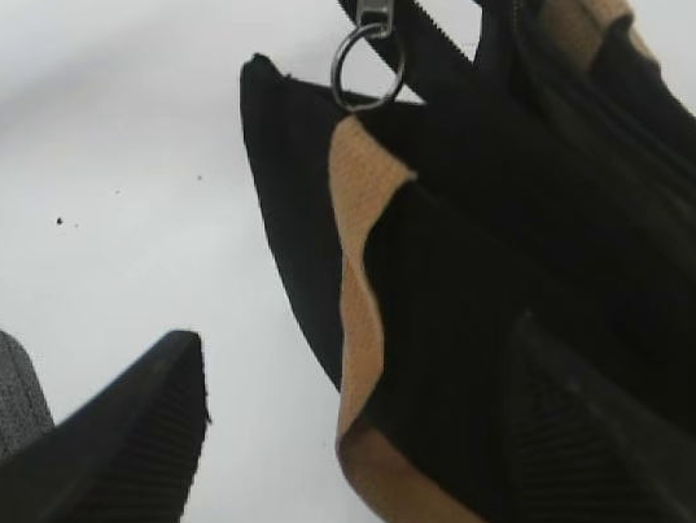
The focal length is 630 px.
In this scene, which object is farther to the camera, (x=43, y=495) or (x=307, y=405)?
(x=307, y=405)

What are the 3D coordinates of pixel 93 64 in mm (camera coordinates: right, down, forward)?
(-190, -148, 480)

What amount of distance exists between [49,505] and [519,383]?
0.074 metres

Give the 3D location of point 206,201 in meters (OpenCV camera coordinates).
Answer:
(-0.091, -0.038, 0.409)

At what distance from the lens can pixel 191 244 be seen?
398mm

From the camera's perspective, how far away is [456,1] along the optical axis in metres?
0.439

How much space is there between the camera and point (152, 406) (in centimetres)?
9.4

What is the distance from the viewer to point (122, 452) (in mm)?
84

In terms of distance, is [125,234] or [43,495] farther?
[125,234]

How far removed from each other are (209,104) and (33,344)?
0.192 meters

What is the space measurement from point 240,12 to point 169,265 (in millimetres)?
204

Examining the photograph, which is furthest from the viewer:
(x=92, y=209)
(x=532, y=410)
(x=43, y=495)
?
(x=92, y=209)

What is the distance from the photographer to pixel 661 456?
0.076m

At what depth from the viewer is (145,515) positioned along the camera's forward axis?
9.3cm

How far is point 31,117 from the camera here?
0.471 meters

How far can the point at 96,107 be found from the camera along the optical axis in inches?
18.22

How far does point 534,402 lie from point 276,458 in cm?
24.9
